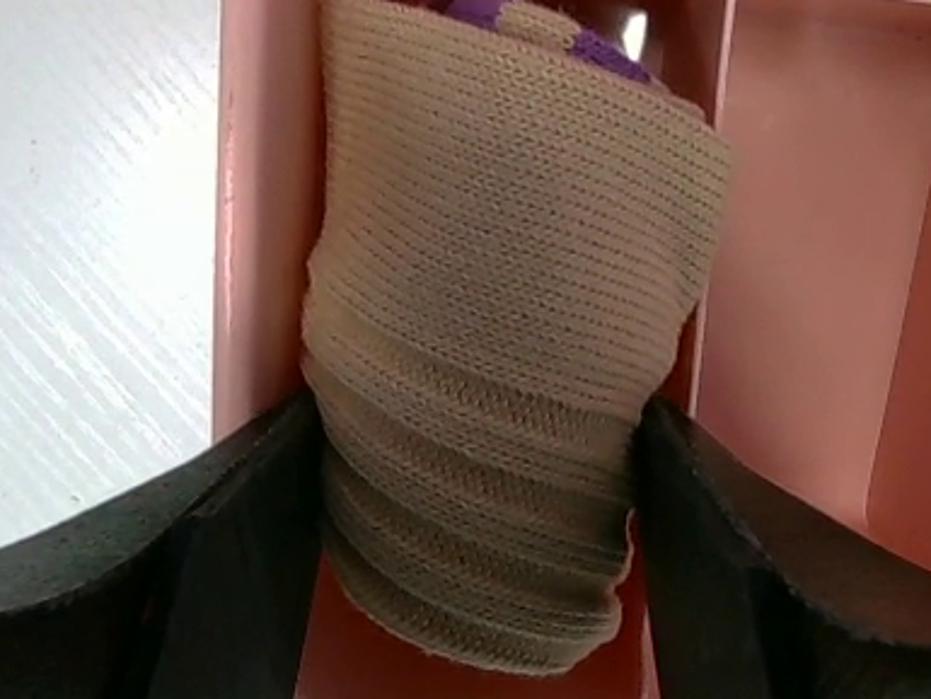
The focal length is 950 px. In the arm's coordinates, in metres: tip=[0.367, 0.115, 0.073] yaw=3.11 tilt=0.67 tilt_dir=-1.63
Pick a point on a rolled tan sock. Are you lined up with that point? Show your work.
Rolled tan sock: pixel (499, 342)
Going straight down, the gripper lands at: (481, 411)
Gap right in the image ≈ 0.003 m
Gap up in the image ≈ 0.017 m
Image right, in the arm's axes = (cos(yaw), sin(yaw)) = (cos(3.11), sin(3.11)) = (-1.000, 0.032)
Image up, in the arm's axes = (-sin(yaw), cos(yaw)) = (-0.032, -1.000)
Move = gap right * image right + gap up * image up = 0.003 * (-1.000, 0.032) + 0.017 * (-0.032, -1.000) = (-0.004, -0.017) m
Goal = tip + move = (0.367, 0.115) + (-0.004, -0.017) = (0.363, 0.098) m
Length of the move = sqrt((-0.004)^2 + (-0.017)^2) = 0.017 m
Lined up (within 0.02 m)? 0.017 < 0.02, so yes
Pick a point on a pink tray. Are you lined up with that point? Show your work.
Pink tray: pixel (910, 318)
Going straight down, the gripper lands at: (481, 411)
Gap right in the image ≈ 0.088 m
Gap up in the image ≈ 0.004 m
Image right, in the arm's axes = (cos(yaw), sin(yaw)) = (cos(3.11), sin(3.11)) = (-1.000, 0.032)
Image up, in the arm's axes = (-sin(yaw), cos(yaw)) = (-0.032, -1.000)
Move = gap right * image right + gap up * image up = 0.088 * (-1.000, 0.032) + 0.004 * (-0.032, -1.000) = (-0.088, -0.001) m
Goal = tip + move = (0.367, 0.115) + (-0.088, -0.001) = (0.279, 0.114) m
Length of the move = sqrt((-0.088)^2 + (-0.001)^2) = 0.088 m
Lined up (within 0.02 m)? 0.088 >= 0.02, so no
